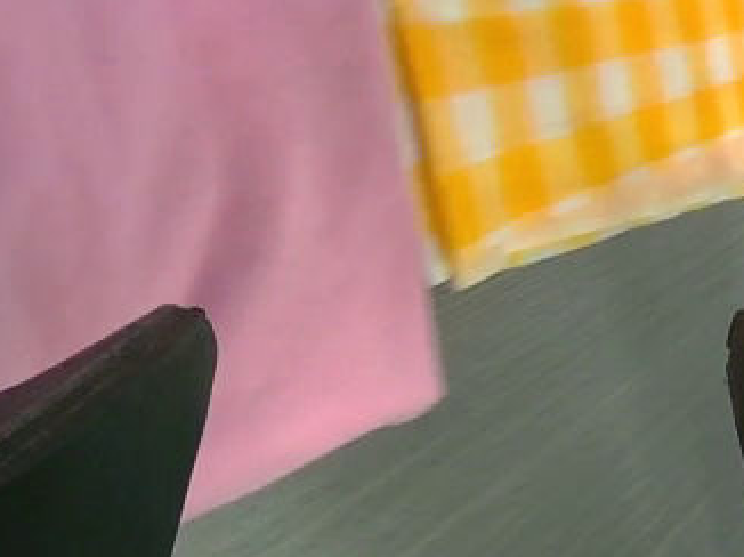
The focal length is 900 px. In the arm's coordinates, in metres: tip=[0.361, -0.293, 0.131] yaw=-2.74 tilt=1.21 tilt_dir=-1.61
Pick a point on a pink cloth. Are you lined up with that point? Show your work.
Pink cloth: at (71, 69)
Where the gripper would land if lowered straight down: (118, 328)
Error right in the picture ≈ -0.026 m
Error up in the picture ≈ 0.058 m
Picture right, in the arm's axes = (cos(yaw), sin(yaw)) = (cos(-2.74), sin(-2.74)) = (-0.920, -0.391)
Picture up, in the arm's axes = (-sin(yaw), cos(yaw)) = (0.391, -0.920)
Move = error right · picture right + error up · picture up = -0.026 · (-0.920, -0.391) + 0.058 · (0.391, -0.920) = (0.047, -0.043) m
Target = tip + move = (0.361, -0.293) + (0.047, -0.043) = (0.408, -0.336) m
Length of the move = √(0.047² + (-0.043)²) = 0.064 m
Lined up (within 0.02 m)? 0.064 ≥ 0.02, so no
